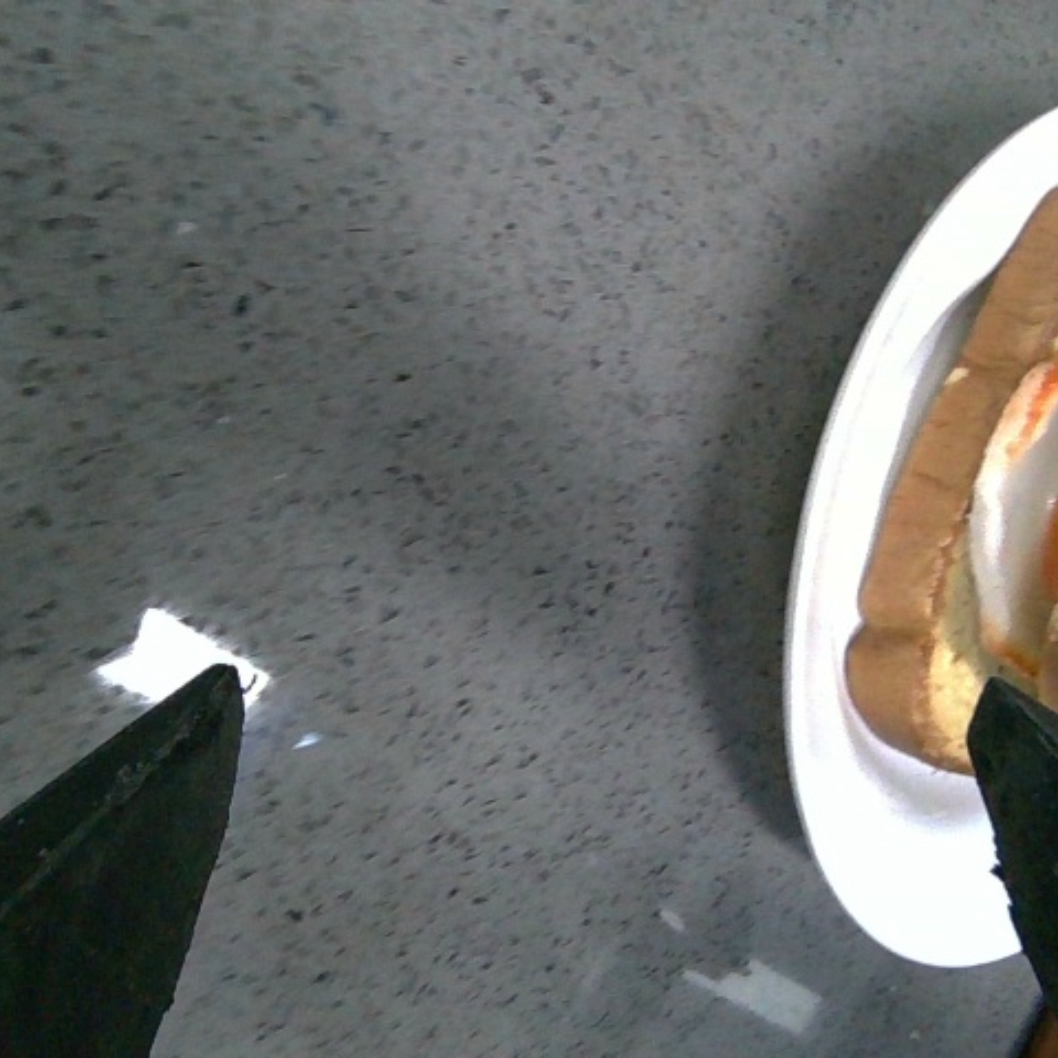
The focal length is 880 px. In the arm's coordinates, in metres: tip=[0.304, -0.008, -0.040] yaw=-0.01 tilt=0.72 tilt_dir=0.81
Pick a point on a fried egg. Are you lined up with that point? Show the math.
Fried egg: pixel (1054, 474)
Where the gripper would land if it went straight down: (380, 633)
Gap right in the image ≈ 0.144 m
Gap up in the image ≈ 0.033 m
Image right, in the arm's axes = (cos(yaw), sin(yaw)) = (cos(-0.01), sin(-0.01)) = (1.000, -0.010)
Image up, in the arm's axes = (-sin(yaw), cos(yaw)) = (0.010, 1.000)
Move = gap right * image right + gap up * image up = 0.144 * (1.000, -0.010) + 0.033 * (0.010, 1.000) = (0.144, 0.032) m
New position = tip + move = (0.304, -0.008) + (0.144, 0.032) = (0.448, 0.024) m
Distance to move = sqrt(0.144^2 + 0.032^2) = 0.148 m
Lined up (within 0.02 m)? 0.148 >= 0.02, so no
